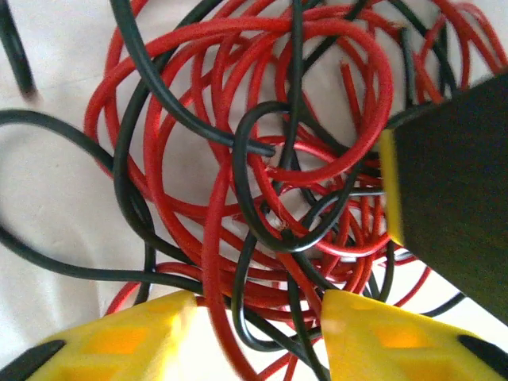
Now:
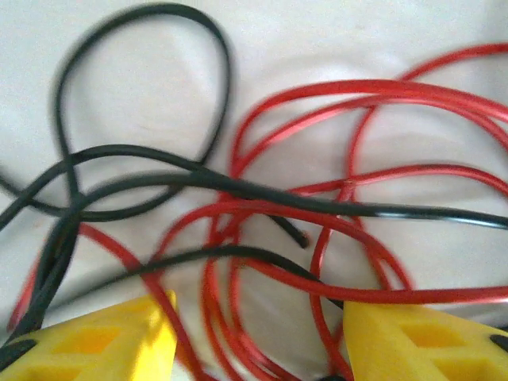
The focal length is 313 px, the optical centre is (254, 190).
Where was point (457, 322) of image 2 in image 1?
on the gripper
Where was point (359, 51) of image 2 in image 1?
out of view
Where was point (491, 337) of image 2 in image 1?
on the gripper
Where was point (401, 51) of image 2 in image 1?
out of view
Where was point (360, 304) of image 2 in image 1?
on the gripper
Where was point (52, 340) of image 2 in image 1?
on the gripper
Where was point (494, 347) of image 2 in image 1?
on the gripper
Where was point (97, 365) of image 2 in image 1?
on the gripper
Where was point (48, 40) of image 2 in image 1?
out of view
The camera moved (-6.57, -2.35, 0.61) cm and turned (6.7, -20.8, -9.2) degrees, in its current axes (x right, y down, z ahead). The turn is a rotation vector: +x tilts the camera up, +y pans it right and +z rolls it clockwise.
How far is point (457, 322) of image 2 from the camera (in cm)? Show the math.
Same point in image 1: it moves with the camera, so can't triangulate
Depth ≈ 6.9 cm
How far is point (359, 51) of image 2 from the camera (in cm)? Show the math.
Same point in image 1: out of view, so can't triangulate
Depth ≈ 9.3 cm
